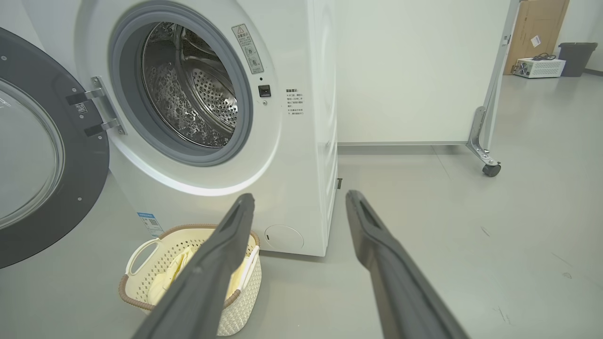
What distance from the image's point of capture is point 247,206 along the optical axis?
9.6 cm

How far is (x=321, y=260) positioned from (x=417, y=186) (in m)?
0.492

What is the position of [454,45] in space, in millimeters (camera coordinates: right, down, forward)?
(567, -443, 839)

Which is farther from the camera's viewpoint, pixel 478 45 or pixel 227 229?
pixel 478 45

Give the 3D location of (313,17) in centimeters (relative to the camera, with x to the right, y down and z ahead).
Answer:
(2.1, -22.7, 35.4)

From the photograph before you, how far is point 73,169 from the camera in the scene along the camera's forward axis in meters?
0.474

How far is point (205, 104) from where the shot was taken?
75.6cm

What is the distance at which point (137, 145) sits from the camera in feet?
1.868

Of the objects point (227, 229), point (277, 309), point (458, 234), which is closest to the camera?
point (227, 229)

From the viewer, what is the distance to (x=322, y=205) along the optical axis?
21.07 inches

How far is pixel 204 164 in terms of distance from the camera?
21.86 inches

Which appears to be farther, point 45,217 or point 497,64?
point 497,64

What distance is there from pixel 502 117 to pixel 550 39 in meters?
1.734

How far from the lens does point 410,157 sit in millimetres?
1067

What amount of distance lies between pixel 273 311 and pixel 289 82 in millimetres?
491

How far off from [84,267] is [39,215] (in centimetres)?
36.8

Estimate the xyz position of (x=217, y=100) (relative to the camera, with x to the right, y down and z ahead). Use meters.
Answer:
(-0.265, -0.213, 0.754)

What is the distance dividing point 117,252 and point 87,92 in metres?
0.531

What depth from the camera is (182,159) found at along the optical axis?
22.05 inches

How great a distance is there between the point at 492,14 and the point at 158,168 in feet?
3.833

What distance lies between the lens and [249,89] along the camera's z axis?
0.436 m

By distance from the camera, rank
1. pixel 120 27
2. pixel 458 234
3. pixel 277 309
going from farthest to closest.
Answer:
pixel 458 234 > pixel 277 309 > pixel 120 27

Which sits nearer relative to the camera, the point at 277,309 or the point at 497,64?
the point at 277,309
